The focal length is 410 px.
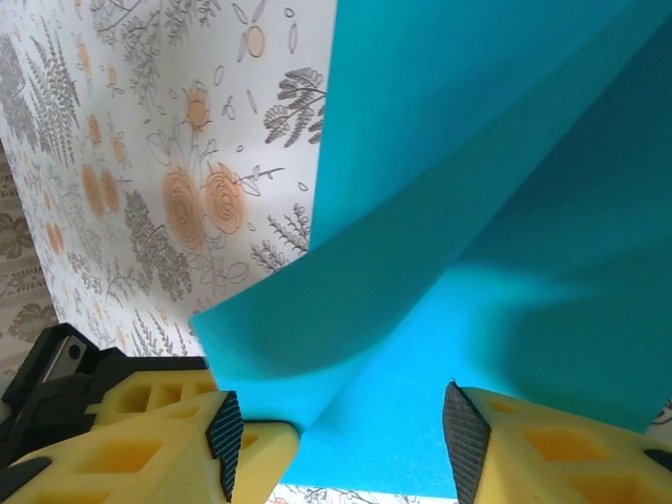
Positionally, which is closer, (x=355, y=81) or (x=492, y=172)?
(x=492, y=172)

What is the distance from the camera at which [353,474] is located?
0.148m

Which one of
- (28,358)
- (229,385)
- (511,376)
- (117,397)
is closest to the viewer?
(511,376)

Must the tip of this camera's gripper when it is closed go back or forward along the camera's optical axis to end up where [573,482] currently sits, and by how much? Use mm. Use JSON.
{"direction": "back", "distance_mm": 36}

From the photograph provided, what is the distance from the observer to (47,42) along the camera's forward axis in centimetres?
28.2

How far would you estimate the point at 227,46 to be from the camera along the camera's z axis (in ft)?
0.464

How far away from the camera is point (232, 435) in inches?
3.45

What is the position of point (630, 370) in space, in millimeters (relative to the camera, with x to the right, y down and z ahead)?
(55, 22, 77)

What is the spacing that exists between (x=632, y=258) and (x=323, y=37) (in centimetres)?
9.0

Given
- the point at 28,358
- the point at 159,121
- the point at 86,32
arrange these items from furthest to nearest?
the point at 86,32
the point at 159,121
the point at 28,358

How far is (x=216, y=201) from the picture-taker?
0.571 ft

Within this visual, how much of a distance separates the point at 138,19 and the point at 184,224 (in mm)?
94

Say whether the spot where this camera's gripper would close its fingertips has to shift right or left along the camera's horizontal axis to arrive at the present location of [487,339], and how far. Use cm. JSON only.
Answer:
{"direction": "right", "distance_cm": 3.3}

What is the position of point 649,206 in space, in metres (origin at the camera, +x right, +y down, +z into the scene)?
(0.051, -0.007, 0.067)

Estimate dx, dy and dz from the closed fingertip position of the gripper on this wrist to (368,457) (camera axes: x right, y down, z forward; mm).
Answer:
(9, 35, 47)

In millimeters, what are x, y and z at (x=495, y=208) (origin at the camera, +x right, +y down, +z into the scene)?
(29, -8, 77)

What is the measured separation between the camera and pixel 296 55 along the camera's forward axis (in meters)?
0.119

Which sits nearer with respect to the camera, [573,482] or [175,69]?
[573,482]

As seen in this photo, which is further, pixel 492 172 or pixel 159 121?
pixel 159 121

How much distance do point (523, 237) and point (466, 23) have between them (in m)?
0.044

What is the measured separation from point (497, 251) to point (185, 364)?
11.6 cm

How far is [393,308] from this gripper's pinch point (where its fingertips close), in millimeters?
25

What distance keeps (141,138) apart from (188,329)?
0.355ft

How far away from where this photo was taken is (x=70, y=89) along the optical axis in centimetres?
27.4

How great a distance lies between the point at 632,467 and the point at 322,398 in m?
0.083

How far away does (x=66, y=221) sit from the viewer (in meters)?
0.385

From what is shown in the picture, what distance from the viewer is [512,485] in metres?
0.061
